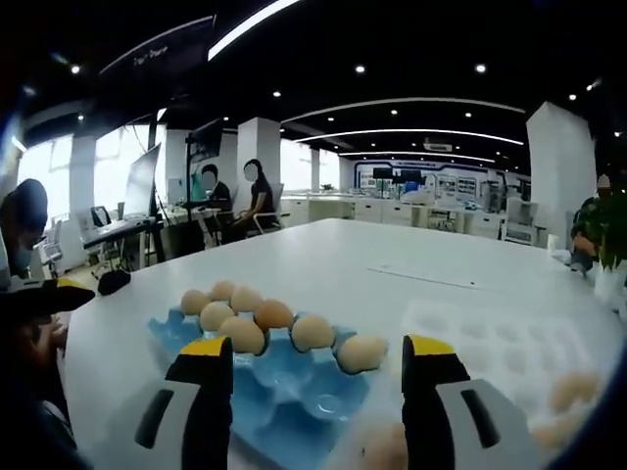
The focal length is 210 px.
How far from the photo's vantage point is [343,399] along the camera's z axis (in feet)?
0.389

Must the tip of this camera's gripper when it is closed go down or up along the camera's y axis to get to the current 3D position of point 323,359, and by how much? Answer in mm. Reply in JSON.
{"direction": "down", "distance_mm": 43}

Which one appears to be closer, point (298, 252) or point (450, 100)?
point (298, 252)

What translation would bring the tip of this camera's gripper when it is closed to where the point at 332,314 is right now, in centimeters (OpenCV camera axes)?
(1.1, 4.9, 15.9)

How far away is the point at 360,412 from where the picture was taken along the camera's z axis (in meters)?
0.102

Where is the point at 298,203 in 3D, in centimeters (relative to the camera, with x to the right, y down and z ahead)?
(-31.0, -66.2, 339.8)

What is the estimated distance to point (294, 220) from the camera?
138.41 inches

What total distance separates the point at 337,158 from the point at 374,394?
664.8 cm

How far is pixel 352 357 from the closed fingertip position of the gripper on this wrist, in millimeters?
51

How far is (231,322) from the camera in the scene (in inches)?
6.55

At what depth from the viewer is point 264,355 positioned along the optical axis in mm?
160

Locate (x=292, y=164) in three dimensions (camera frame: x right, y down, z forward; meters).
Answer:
(-0.731, -2.356, 5.838)

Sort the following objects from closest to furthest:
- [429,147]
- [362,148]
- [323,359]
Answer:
[323,359]
[429,147]
[362,148]

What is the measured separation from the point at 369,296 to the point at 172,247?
7.829 ft

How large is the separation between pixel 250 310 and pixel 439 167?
677.8cm

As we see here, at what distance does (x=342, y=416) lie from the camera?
10.0cm

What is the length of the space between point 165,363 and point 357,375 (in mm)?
207

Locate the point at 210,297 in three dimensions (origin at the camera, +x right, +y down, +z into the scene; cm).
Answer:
(-14.1, 7.2, 24.1)

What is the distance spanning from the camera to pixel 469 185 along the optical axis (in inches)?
188.54

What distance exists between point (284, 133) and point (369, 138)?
2576 mm

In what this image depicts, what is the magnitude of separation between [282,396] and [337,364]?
0.056 m

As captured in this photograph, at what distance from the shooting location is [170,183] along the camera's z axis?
3.490 m

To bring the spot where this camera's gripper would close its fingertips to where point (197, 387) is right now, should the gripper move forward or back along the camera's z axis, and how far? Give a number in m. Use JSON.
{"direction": "back", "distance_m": 0.069}

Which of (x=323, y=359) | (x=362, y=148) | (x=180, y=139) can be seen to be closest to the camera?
(x=323, y=359)

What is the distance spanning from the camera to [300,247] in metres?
0.628

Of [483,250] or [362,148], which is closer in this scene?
[483,250]

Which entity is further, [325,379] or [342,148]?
[342,148]
